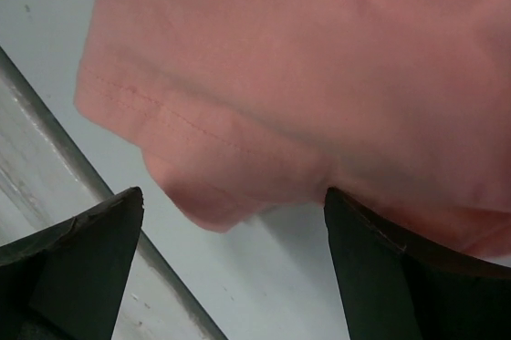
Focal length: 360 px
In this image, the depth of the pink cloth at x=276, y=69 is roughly 11.4 cm.
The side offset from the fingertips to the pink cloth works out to 1.5 cm right.
